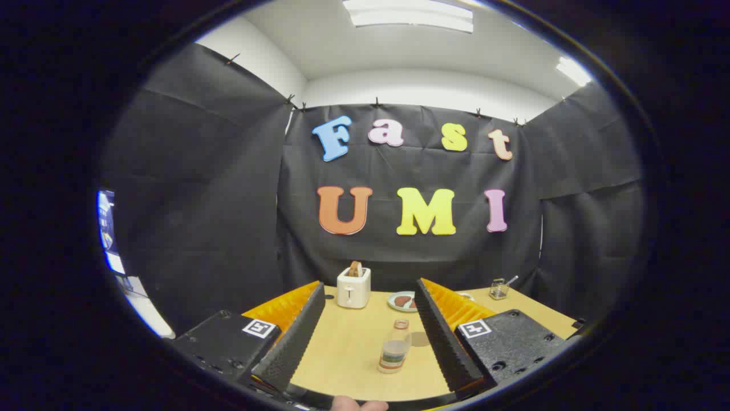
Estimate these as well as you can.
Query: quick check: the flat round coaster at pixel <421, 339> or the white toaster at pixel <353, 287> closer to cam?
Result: The flat round coaster
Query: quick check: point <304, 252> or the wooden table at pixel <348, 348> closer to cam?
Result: The wooden table at pixel <348, 348>
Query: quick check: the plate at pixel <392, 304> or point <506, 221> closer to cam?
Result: The plate at pixel <392, 304>
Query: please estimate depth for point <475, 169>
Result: 108.0 cm
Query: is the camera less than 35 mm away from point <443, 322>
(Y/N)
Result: N
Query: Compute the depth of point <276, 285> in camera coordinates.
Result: 94.4 cm
